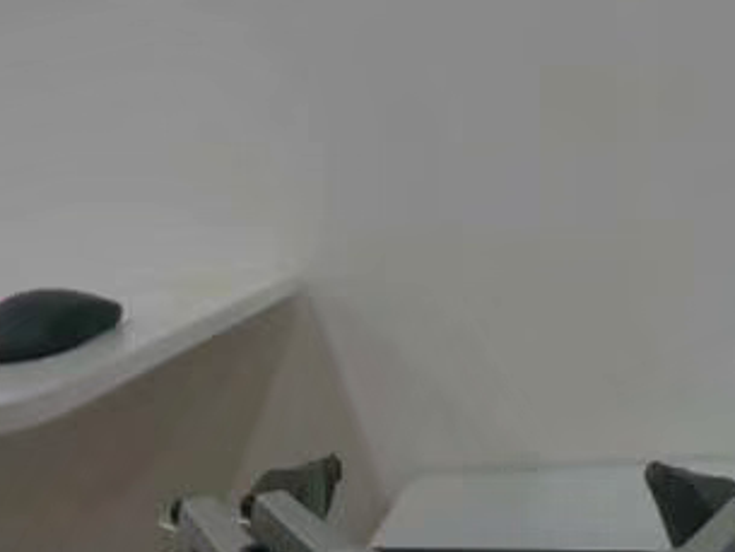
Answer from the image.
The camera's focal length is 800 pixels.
In the real scene, the spot at (422, 307) and the spot at (357, 370) are separated by four inches, point to point.
In camera coordinates, the spot at (656, 278) has a depth of twenty-five inches.
The range from the camera to the spot at (340, 172) is twenty-eight inches.
